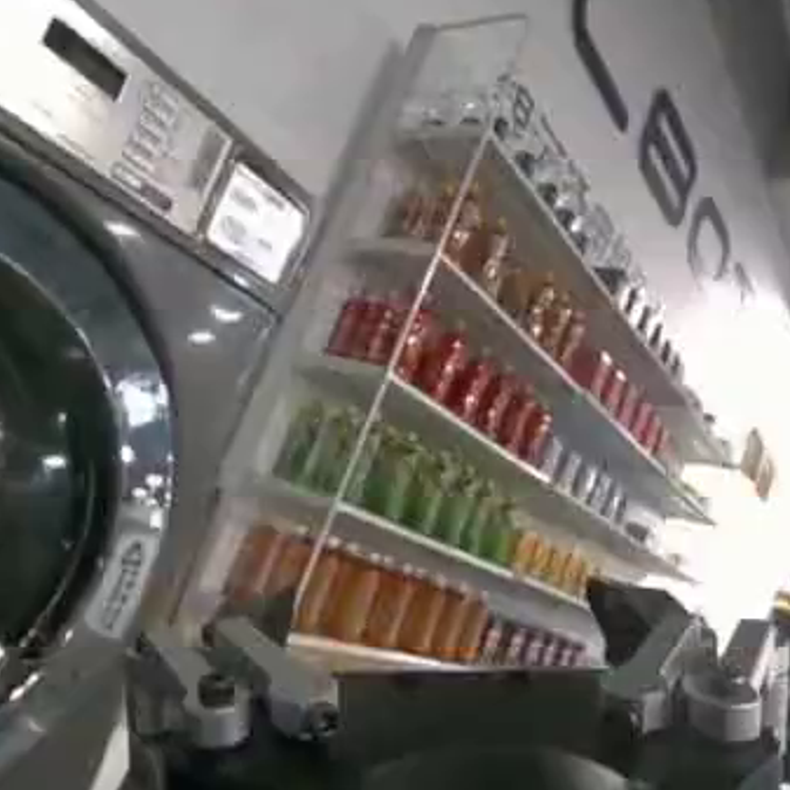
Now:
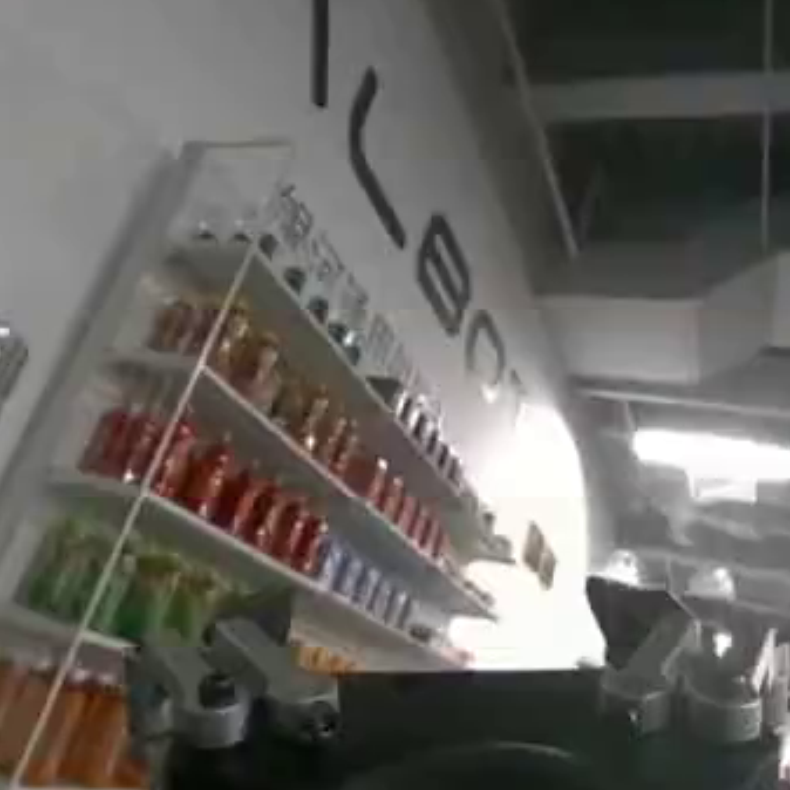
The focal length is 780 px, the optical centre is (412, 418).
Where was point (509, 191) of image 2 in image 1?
[745, 60]
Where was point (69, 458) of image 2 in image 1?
[315, 342]
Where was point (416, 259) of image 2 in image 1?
[639, 140]
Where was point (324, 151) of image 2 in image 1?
[553, 27]
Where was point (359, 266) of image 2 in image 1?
[579, 151]
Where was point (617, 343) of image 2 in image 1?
out of view
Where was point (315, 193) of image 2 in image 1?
[539, 74]
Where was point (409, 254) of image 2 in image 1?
[631, 135]
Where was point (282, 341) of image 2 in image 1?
[510, 228]
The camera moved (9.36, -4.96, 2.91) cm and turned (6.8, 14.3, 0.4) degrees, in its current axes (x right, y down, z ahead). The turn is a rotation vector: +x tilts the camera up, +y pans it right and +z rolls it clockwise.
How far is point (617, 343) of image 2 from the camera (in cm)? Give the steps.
Match in image 1: out of view, so can't triangulate
Estimated depth ≈ 558.3 cm
